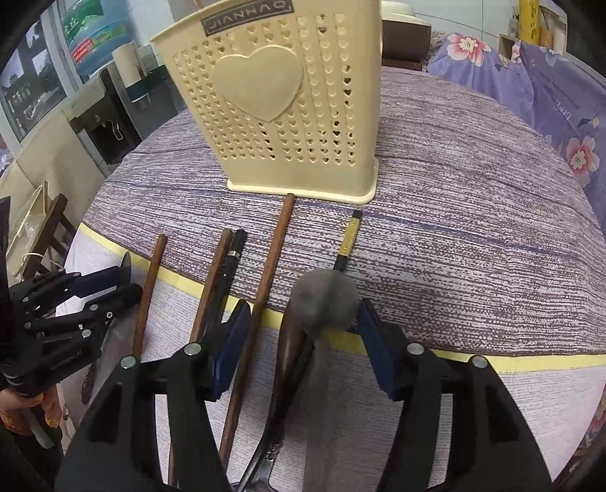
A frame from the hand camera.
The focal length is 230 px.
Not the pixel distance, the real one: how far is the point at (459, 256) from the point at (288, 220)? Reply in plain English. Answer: It's about 12.7 cm.
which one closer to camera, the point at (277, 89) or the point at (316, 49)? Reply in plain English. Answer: Going with the point at (316, 49).
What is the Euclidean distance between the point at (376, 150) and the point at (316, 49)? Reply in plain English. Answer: The distance is about 14.0 cm.
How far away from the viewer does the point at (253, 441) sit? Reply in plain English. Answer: About 9.3 cm.
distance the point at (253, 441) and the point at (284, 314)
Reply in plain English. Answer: About 8.1 cm.
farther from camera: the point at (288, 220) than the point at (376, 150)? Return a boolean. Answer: false
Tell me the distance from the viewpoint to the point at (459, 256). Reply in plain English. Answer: It's 13.5 cm away.
